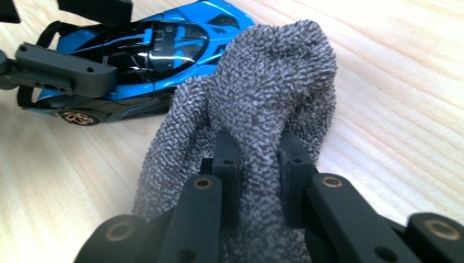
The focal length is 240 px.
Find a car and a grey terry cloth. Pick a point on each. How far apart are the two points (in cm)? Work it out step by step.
Car: at (164, 48), depth ≈ 13.6 cm
Grey terry cloth: at (266, 94), depth ≈ 7.6 cm
Difference in the image plane ≈ 6.1 cm
Depth difference = 13.6 - 7.6 = 6.0 cm
Total distance = √(difference in the image plane² + depth difference²) = √(6.1² + 6.0²) = 8.6 cm
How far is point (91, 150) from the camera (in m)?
0.155
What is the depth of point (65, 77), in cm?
11.6
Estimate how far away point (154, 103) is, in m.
0.140
